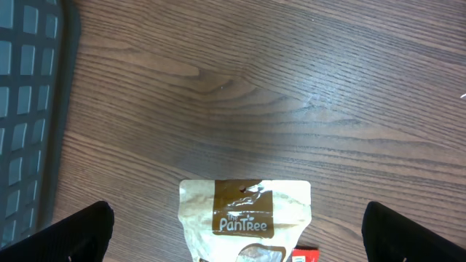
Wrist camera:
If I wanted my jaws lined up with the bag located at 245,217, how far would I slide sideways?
right: 1.3 cm
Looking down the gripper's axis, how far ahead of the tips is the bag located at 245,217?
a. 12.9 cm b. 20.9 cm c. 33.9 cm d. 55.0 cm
a
